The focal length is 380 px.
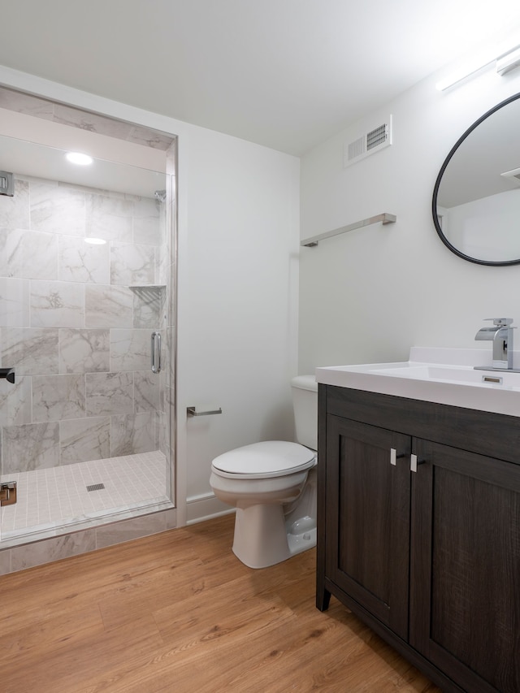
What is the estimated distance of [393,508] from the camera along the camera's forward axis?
1.16 metres

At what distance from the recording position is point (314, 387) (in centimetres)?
198

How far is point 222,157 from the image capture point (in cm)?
222

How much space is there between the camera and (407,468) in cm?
111

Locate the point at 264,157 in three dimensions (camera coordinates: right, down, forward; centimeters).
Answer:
(3, -117, 237)

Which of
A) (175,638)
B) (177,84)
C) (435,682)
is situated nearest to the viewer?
(435,682)

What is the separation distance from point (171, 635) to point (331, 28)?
2.30 m

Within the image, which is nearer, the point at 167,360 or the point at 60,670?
the point at 60,670

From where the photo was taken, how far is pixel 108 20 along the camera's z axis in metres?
1.43

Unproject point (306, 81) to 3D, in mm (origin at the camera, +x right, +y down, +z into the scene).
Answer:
(214, -1213, 1756)

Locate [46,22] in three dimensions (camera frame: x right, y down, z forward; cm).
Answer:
(-80, -121, 144)

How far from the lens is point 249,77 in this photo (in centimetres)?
173

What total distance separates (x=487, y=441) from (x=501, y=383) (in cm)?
54

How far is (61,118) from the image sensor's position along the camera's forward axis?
73.1 inches

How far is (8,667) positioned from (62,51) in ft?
7.45

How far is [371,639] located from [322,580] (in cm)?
23

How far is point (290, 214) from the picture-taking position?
8.13 ft

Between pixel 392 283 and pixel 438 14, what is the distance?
3.30ft

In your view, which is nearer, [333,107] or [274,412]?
[333,107]

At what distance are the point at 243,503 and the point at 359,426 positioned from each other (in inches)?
29.4

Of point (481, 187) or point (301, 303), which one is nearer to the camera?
point (481, 187)

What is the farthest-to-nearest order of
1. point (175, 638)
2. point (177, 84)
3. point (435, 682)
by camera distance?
point (177, 84)
point (175, 638)
point (435, 682)

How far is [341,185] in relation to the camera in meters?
2.16
